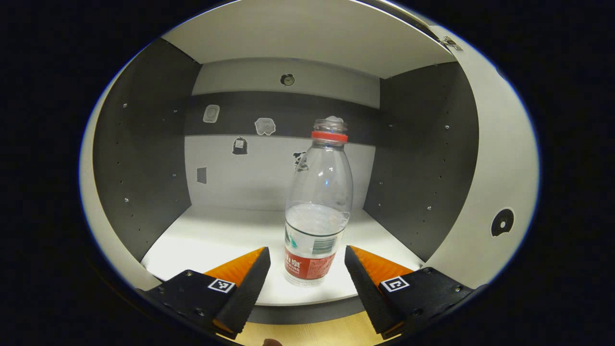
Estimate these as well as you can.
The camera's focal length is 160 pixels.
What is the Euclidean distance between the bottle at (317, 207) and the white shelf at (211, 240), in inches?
They're about 9 in apart.
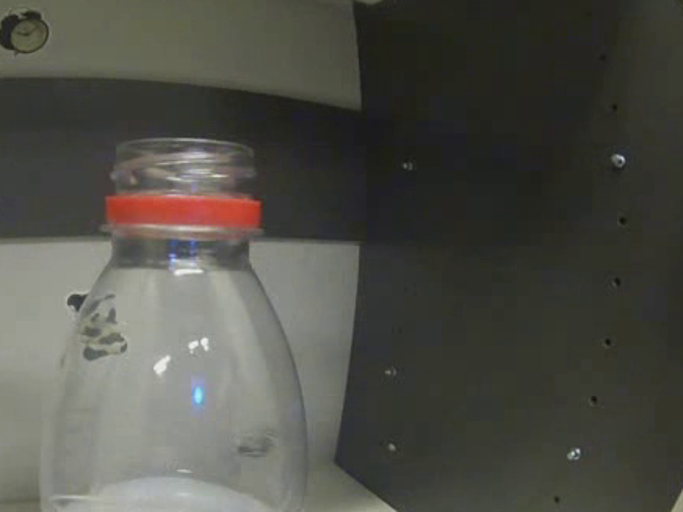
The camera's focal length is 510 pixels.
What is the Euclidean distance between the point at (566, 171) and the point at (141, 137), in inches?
They're about 10 in apart.
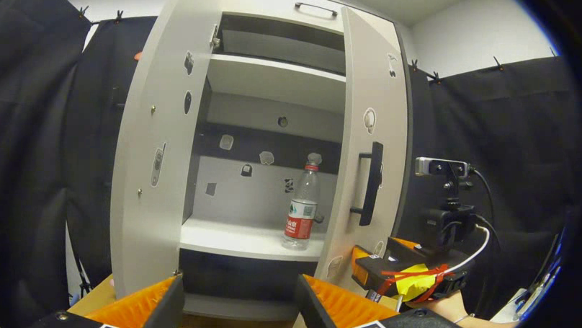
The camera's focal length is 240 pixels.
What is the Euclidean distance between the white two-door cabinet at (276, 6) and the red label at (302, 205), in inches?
They're about 22 in apart.
